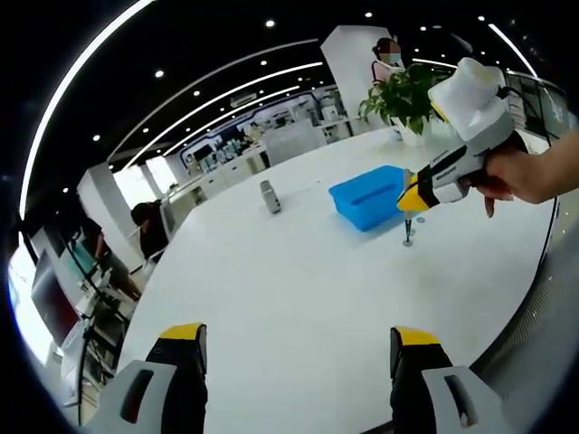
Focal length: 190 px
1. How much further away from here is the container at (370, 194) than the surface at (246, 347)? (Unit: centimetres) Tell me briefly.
Close to 18.7 centimeters.
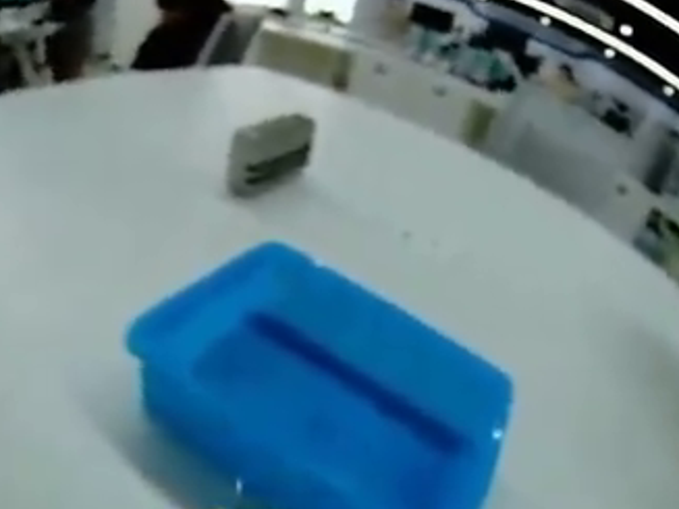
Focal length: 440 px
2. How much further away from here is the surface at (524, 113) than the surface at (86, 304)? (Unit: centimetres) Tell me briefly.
Close to 110.9 centimeters.
